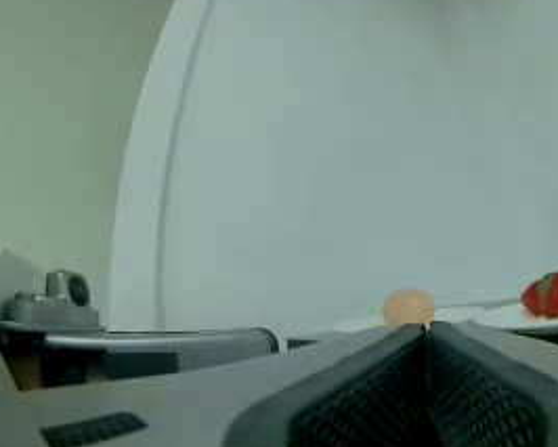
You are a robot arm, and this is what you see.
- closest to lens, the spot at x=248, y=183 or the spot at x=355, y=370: the spot at x=355, y=370
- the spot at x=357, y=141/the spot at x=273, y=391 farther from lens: the spot at x=357, y=141
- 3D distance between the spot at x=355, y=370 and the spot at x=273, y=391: 2.2cm
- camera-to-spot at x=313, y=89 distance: 87.5cm
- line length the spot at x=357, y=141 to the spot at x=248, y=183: 31.8cm
